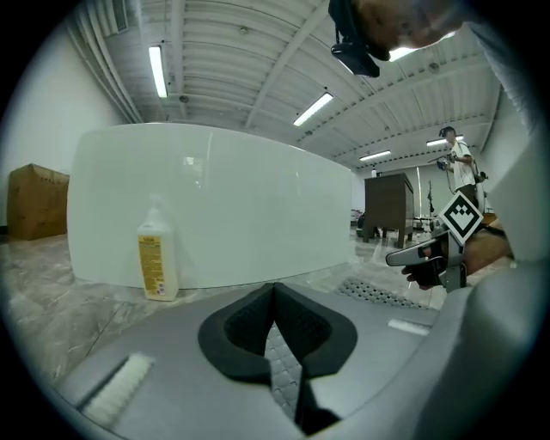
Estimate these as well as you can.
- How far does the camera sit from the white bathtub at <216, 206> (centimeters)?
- Roughly 40.0 centimeters
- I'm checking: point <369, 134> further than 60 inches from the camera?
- Yes
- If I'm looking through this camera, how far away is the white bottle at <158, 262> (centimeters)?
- Roughly 27.1 centimeters
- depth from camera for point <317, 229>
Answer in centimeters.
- Roughly 58.9 centimeters
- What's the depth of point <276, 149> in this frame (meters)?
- Roughly 0.478 meters
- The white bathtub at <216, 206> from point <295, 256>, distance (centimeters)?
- Roughly 37.3 centimeters
